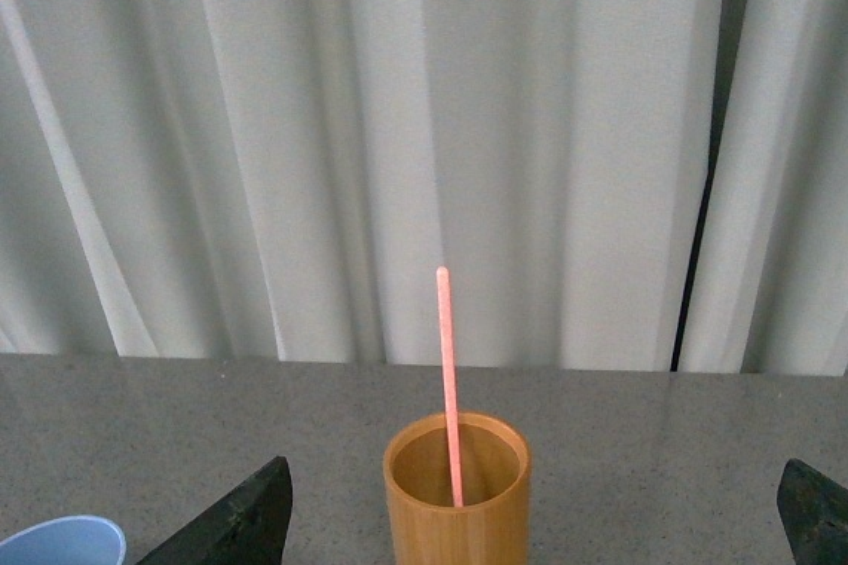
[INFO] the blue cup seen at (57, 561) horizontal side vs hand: left
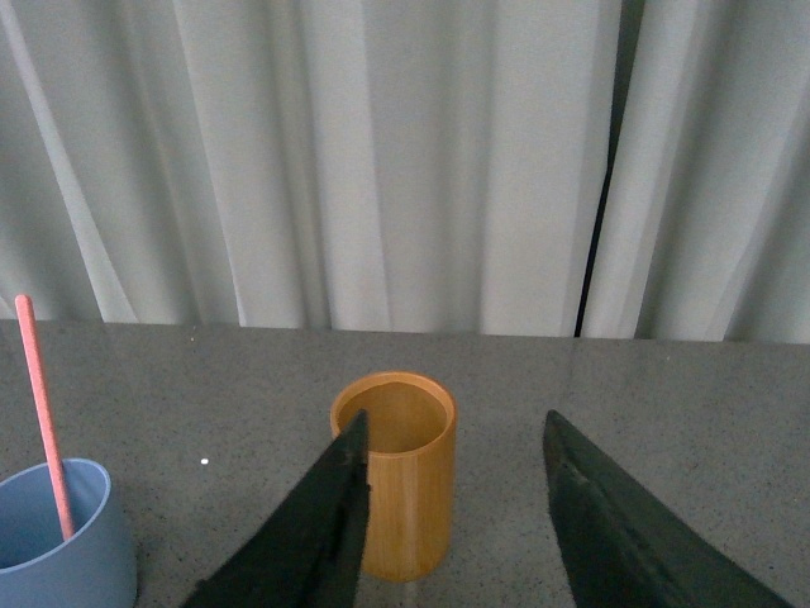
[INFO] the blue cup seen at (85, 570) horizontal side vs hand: left
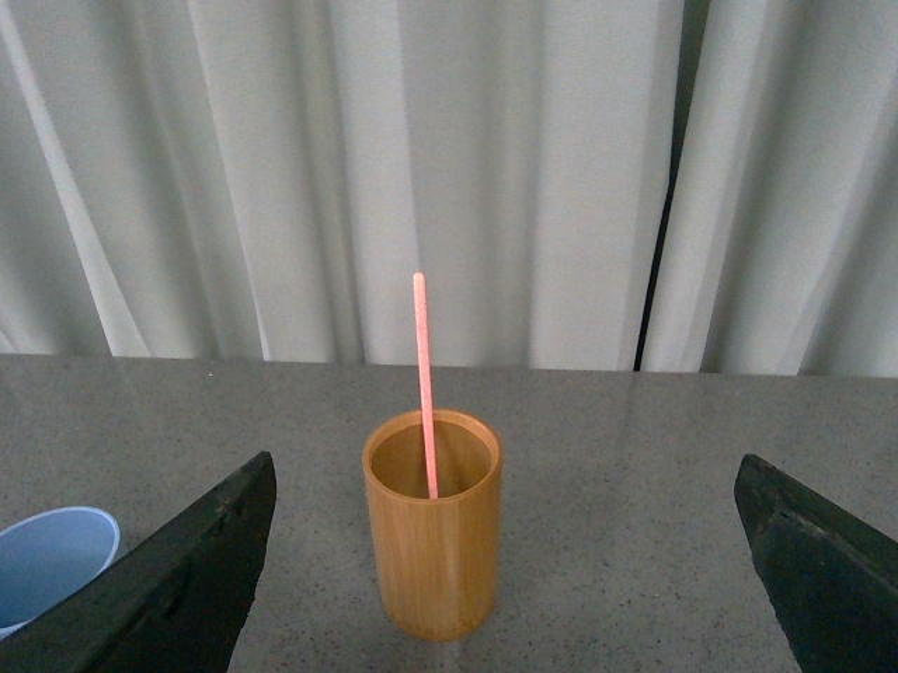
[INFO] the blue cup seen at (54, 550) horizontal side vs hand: left
